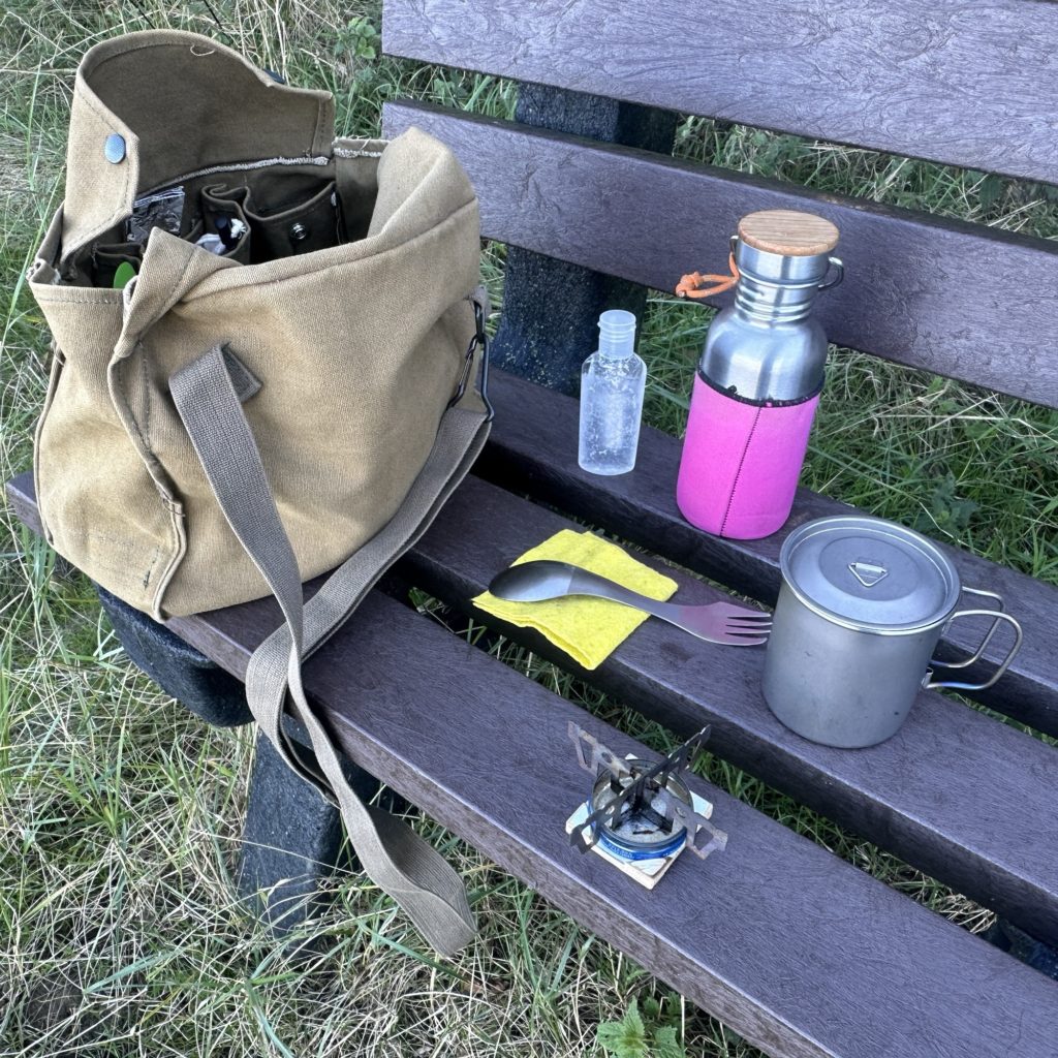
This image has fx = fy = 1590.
how wide the yellow cloth is? Give it in inches.
3.3
Looking at this picture, how long is the stainless steel water bottle at (758,378)? Give it in inches.
7.5
I'm curious how wide the khaki canvas bag at (258,373) is. Give it in inches.
10.2
